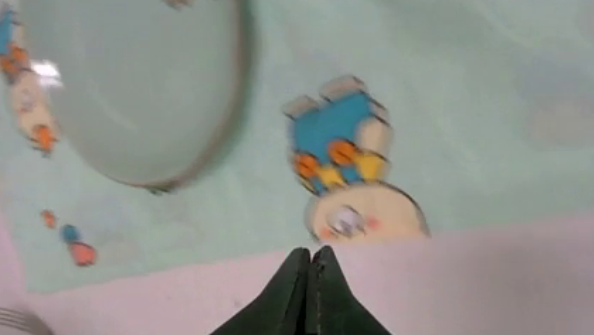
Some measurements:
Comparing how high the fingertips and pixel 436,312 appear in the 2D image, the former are higher.
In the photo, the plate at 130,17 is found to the left of the gripper.
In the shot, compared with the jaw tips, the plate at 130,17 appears higher.
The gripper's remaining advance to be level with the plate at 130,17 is 0.232 m.
